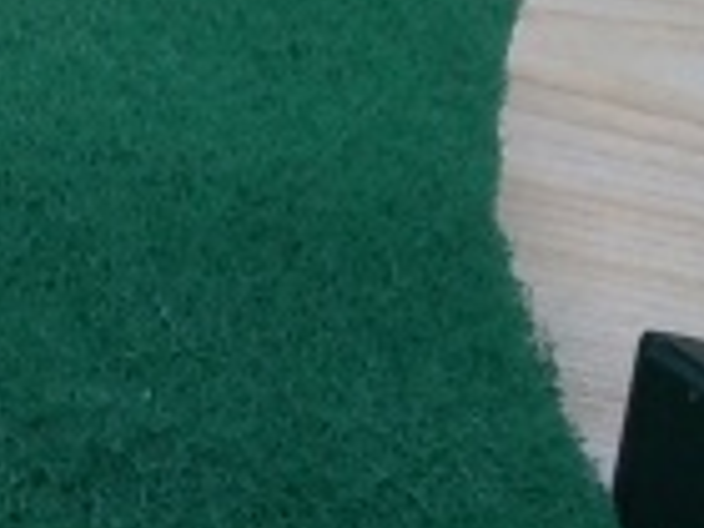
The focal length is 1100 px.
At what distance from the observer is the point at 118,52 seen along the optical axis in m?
0.099

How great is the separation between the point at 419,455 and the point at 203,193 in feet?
0.092

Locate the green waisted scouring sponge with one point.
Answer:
[198, 440]

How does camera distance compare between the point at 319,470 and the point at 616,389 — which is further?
the point at 616,389

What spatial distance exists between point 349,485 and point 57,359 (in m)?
0.024

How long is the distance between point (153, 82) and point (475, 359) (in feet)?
0.121

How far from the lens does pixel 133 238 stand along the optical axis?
8.9cm

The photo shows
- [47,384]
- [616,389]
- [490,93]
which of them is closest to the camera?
[47,384]

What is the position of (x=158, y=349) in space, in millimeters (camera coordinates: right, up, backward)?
(-15, -7, -85)

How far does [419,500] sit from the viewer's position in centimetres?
8.4

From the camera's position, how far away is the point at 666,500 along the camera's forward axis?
93 millimetres

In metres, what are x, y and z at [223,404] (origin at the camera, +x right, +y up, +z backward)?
(-0.010, -0.011, -0.084)

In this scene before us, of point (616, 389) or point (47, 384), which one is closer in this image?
point (47, 384)

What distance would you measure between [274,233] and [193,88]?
0.016m

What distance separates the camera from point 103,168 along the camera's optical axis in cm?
9.2

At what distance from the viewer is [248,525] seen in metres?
0.080

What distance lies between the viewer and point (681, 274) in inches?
5.73

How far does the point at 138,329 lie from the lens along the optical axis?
0.281 feet
